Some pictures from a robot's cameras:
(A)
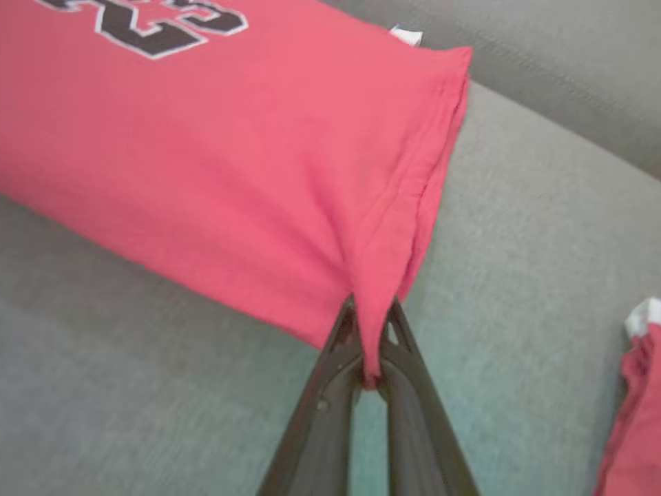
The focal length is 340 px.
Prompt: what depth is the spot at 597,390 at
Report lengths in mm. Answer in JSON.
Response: {"value_mm": 141}

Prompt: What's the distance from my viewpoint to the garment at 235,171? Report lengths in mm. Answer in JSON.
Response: {"value_mm": 147}

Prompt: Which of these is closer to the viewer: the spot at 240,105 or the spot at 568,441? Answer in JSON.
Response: {"value": "spot at 568,441"}

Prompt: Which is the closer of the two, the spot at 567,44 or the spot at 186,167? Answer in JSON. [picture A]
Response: {"value": "spot at 186,167"}

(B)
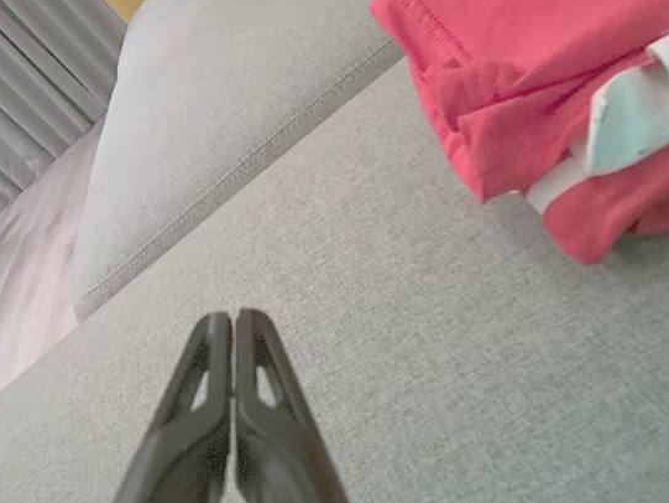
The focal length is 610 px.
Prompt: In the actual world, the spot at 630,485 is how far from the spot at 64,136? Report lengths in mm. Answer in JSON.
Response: {"value_mm": 3835}

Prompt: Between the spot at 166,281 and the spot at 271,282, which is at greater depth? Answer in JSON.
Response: {"value": "spot at 166,281"}

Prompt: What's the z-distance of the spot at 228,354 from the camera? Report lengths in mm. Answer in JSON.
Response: {"value_mm": 91}

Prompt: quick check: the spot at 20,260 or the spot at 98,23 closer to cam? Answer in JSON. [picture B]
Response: {"value": "spot at 20,260"}

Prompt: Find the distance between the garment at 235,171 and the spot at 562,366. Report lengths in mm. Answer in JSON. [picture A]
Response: {"value_mm": 170}

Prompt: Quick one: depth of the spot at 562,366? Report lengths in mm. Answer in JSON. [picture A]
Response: {"value_mm": 144}

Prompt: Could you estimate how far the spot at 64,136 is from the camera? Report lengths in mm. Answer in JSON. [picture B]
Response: {"value_mm": 3509}

